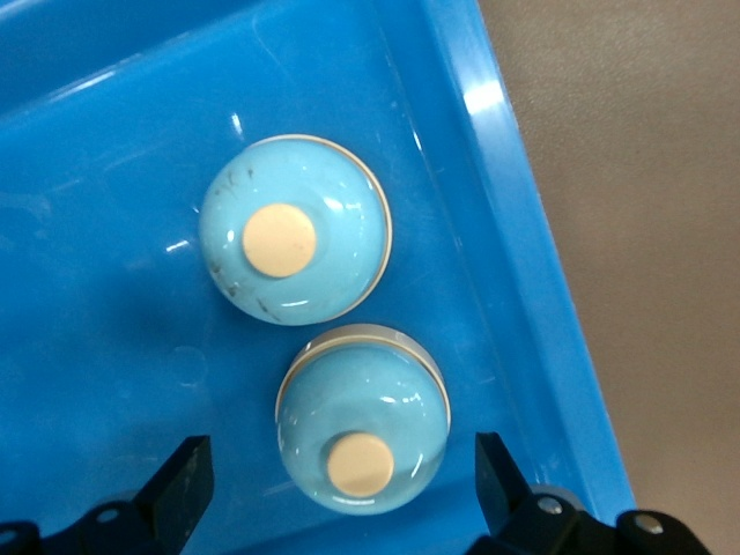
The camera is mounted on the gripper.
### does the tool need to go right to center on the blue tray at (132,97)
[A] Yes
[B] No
B

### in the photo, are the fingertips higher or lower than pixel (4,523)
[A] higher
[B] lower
A

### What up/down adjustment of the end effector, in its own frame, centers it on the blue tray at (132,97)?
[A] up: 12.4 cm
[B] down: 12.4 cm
A

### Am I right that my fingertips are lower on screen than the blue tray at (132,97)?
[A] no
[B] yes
B

